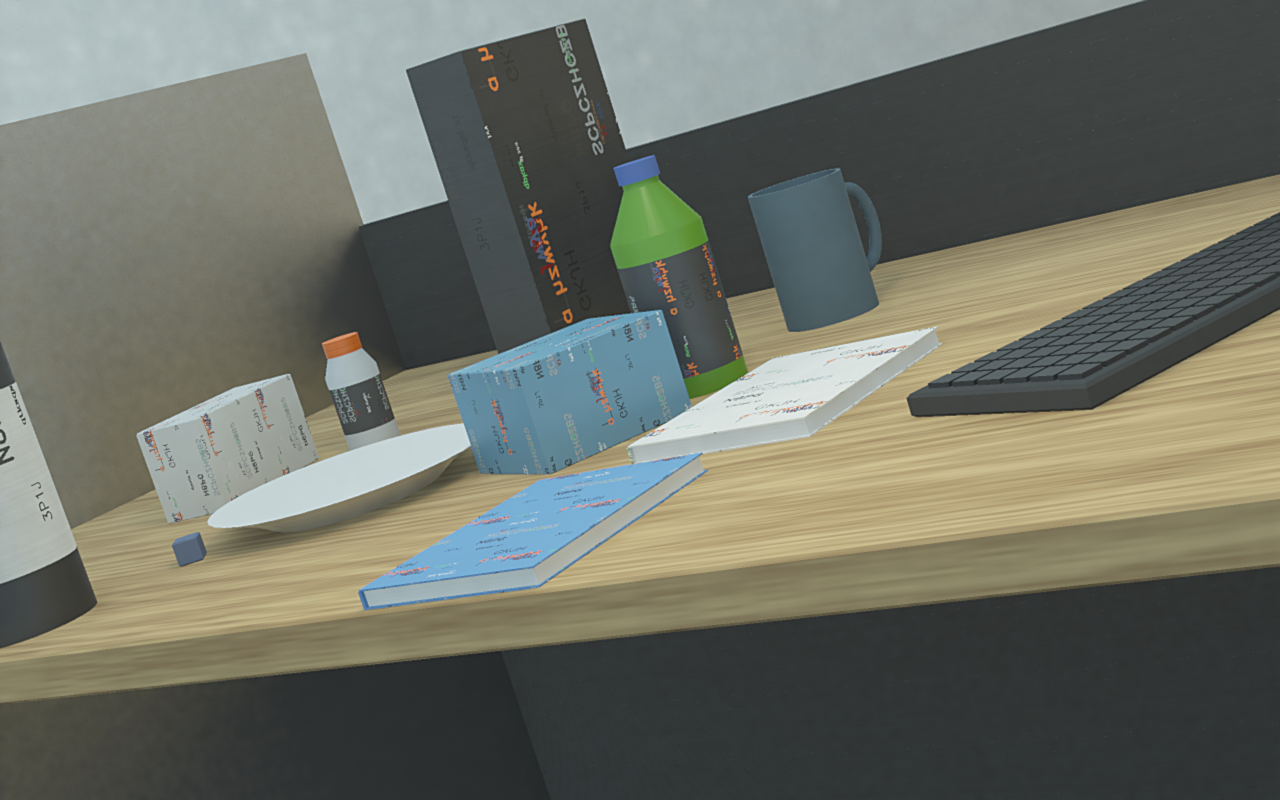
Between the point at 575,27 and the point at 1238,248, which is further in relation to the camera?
the point at 575,27

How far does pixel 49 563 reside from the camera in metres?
1.218

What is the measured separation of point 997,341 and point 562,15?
9.129ft

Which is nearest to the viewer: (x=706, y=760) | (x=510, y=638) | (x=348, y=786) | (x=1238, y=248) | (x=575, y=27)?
(x=510, y=638)

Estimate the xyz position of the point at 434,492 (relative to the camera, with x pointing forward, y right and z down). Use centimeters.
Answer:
(127.4, -13.8, 6.2)

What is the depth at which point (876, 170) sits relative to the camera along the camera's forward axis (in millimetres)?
1664

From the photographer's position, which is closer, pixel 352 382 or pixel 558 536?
pixel 558 536

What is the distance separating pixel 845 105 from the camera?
1660 millimetres

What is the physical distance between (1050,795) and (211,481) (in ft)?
2.727

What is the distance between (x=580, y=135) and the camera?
1.561m

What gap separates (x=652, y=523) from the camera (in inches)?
39.26

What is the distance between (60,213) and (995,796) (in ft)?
3.314

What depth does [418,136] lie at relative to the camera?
147.31 inches

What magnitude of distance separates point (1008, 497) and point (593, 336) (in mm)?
447

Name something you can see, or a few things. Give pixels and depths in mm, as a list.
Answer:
- bottle (358, 393): 1542 mm
- box (529, 176): 1494 mm

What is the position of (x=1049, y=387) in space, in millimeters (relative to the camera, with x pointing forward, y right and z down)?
(962, 207, -6)

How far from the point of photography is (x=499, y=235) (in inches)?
58.33

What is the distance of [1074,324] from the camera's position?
1.077 meters
